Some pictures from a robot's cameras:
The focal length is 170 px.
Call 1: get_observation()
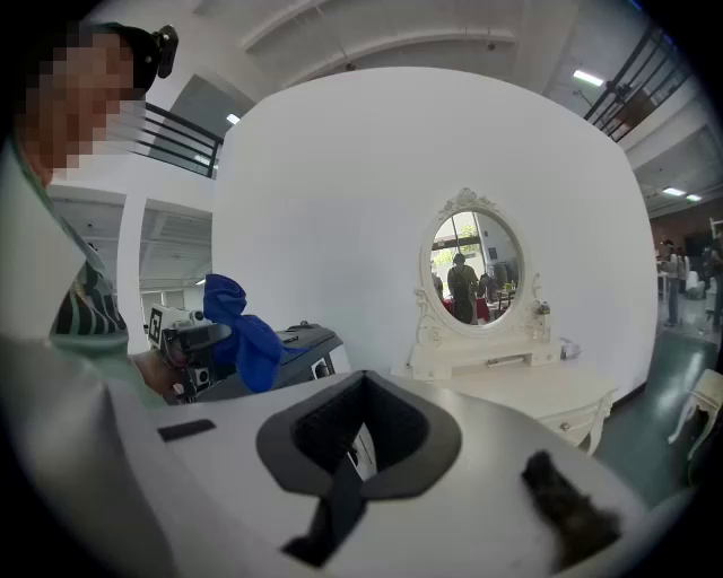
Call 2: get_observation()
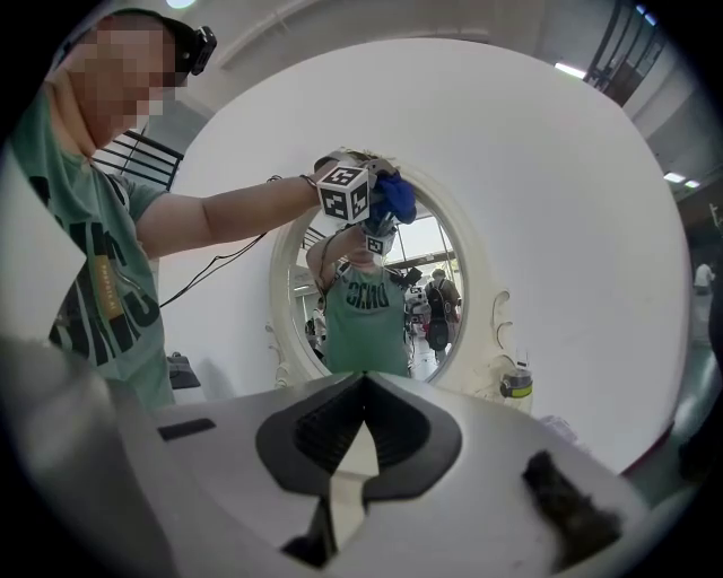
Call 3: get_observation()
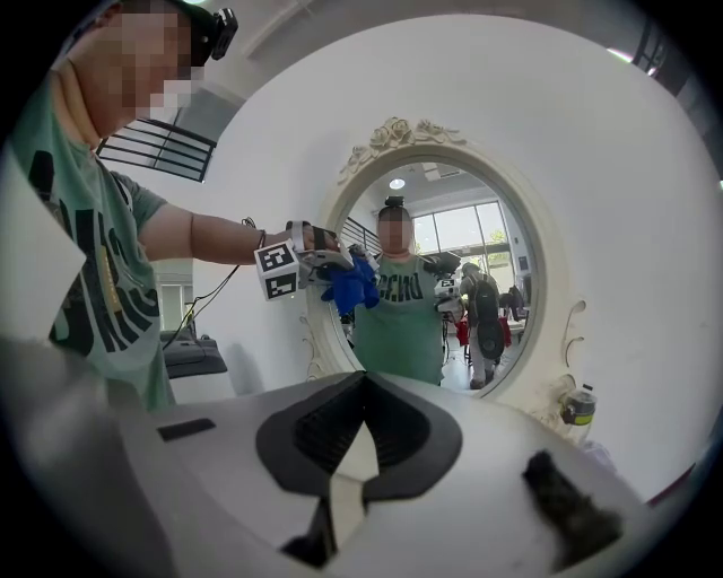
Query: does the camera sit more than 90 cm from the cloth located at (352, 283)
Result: no
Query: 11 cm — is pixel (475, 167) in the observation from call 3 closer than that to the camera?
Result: no
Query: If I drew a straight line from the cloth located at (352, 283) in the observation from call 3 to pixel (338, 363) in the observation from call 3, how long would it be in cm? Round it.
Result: 20
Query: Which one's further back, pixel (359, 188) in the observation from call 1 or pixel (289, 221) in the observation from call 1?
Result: pixel (289, 221) in the observation from call 1
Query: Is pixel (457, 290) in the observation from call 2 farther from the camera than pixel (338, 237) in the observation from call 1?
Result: no
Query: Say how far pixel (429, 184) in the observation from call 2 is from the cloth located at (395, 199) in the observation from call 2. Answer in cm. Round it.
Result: 8
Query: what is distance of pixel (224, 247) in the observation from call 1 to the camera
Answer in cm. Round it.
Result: 137
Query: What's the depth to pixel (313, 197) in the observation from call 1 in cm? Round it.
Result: 97
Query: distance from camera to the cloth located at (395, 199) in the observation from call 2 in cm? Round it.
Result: 34
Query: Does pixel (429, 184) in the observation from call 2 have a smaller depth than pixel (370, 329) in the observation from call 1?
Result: yes
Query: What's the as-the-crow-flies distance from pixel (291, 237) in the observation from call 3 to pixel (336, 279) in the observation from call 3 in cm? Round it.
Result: 12
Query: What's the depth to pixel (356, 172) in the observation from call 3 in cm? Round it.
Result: 36
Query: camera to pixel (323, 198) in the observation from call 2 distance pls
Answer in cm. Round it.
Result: 27
